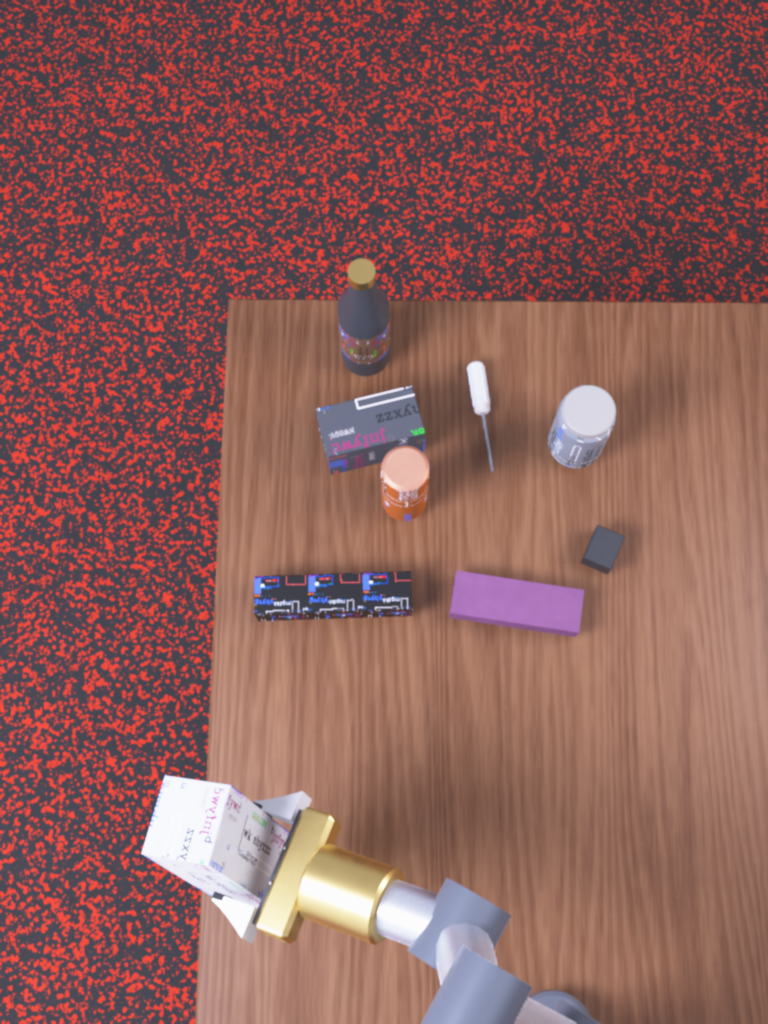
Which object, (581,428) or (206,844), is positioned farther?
(581,428)

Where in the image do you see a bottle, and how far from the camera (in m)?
(364,321), 1.479 m

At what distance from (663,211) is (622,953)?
152.5cm

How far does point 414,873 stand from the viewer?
1.47 metres

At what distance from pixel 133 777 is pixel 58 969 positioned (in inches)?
12.84

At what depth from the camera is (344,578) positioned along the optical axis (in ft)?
4.97

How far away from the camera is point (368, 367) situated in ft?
5.24

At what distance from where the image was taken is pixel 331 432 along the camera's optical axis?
5.015 feet

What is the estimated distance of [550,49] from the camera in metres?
2.60

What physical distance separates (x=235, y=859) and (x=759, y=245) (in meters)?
1.75

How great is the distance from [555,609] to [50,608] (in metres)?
1.11

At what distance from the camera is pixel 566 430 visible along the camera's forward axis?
58.81 inches

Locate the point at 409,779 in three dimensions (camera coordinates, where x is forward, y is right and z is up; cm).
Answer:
(149.3, 2.9, -30.4)

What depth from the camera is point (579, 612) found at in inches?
59.61

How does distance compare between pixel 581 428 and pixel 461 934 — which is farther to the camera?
pixel 581 428

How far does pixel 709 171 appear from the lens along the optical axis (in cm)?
252.7

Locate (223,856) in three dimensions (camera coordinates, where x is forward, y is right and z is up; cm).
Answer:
(117.4, -14.4, -30.8)

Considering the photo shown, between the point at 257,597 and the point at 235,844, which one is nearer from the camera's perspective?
the point at 235,844
